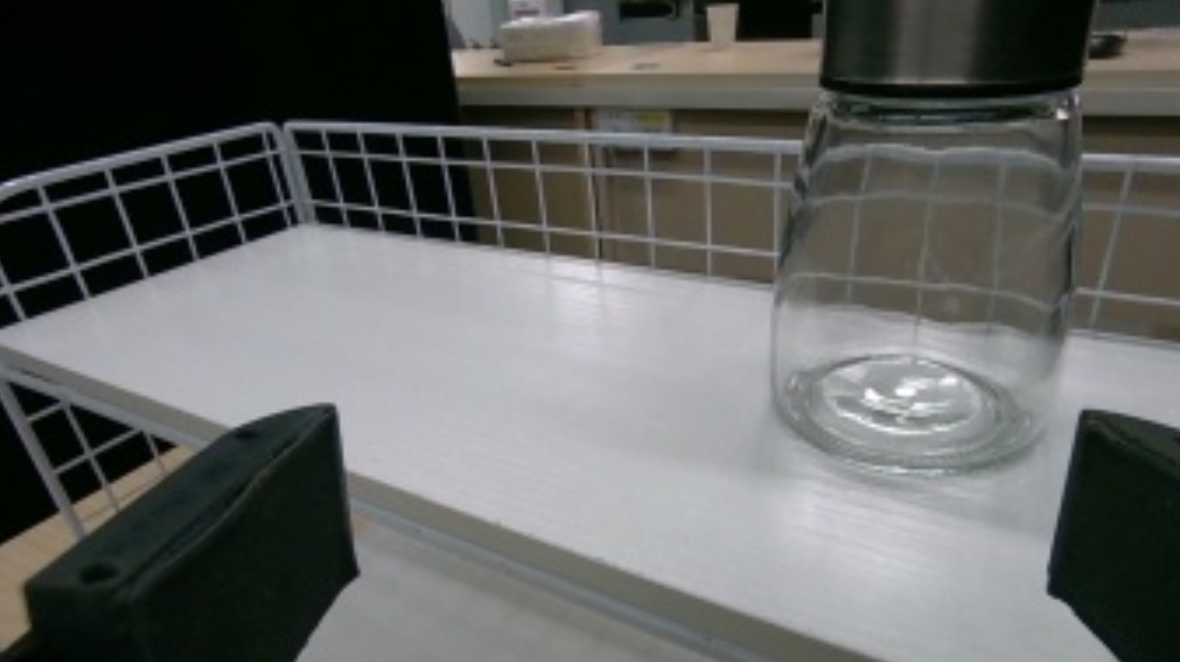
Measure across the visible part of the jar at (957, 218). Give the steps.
Real size ≈ 5.8 cm
Edge pixels: (789, 203), (1075, 229)
Size in the image = √((1075 - 789)² + (229 - 203)²) = 287 px
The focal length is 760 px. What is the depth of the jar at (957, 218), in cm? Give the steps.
Distance from the camera = focal length · real size / size in the image = 760 · 5.8 / 287 = 15.4 cm
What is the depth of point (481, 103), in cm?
172.8
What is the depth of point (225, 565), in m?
0.068
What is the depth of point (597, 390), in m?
0.215
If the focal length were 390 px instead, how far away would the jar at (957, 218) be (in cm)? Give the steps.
Distance from the camera = focal length · real size / size in the image = 390 · 5.8 / 287 = 7.9 cm
